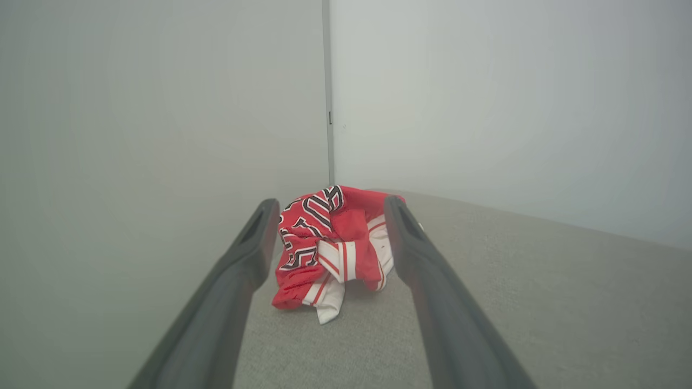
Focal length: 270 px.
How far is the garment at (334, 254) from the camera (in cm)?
31.4
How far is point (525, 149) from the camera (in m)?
0.569
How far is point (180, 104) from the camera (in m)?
0.389
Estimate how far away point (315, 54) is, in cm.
64.2
